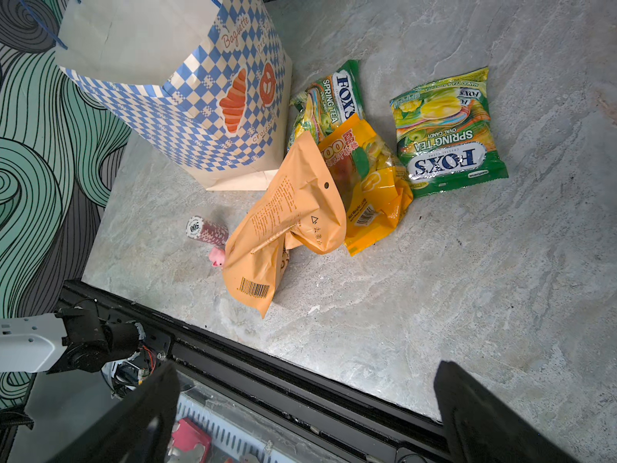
which direction should the gripper slide sideways so it gets closer to the pig at column 217, row 257?
left
Considering the location of the pig at column 217, row 257, what displacement along the camera's left/right, up/down and forward/back would the yellow bag at column 370, row 176 need to reach it? (in cm) Positive means right and up and forward.
[-25.3, -11.7, +11.2]
